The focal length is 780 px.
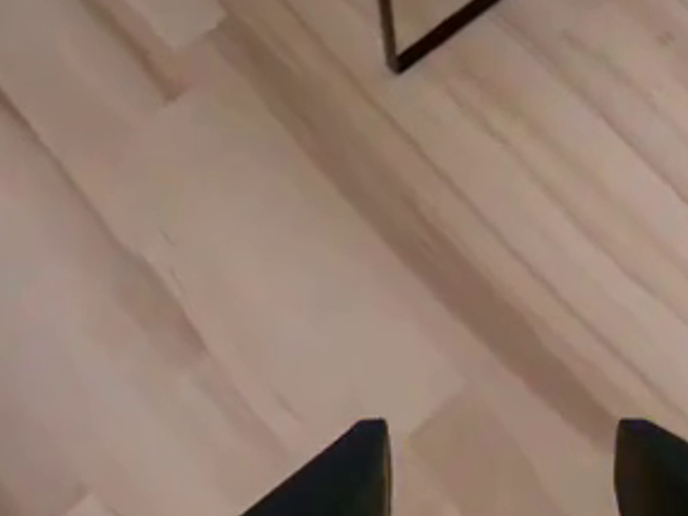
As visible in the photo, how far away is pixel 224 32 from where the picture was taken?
0.500 meters

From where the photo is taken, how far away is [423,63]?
476 millimetres

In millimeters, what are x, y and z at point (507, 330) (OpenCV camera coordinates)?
(89, 39, 412)

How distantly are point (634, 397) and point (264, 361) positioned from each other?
7.77 inches

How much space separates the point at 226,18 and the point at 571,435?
326 mm

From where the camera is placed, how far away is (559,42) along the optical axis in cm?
47.0

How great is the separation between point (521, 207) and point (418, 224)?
0.059 metres

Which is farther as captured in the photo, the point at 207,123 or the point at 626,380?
the point at 207,123

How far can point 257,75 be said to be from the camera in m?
0.487

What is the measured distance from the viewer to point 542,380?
40.1 centimetres

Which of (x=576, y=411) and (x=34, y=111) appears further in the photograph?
(x=34, y=111)

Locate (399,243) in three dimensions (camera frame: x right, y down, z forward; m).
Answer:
(0.032, -0.007, 0.437)

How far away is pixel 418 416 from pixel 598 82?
0.225 m

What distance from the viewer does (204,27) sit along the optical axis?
1.651 feet

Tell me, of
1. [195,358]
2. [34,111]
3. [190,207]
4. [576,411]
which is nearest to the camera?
[576,411]

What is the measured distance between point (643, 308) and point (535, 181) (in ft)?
0.310

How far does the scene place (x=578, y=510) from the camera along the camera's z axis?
1.231 feet

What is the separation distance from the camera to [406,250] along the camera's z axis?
0.435 metres

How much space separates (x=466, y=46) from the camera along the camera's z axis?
1.562 ft

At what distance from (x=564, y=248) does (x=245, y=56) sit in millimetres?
225

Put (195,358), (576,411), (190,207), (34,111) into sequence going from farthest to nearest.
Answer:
(34,111) → (190,207) → (195,358) → (576,411)

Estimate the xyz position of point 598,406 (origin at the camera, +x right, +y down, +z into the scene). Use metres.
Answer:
(0.133, 0.078, 0.392)

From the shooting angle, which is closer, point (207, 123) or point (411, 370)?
point (411, 370)
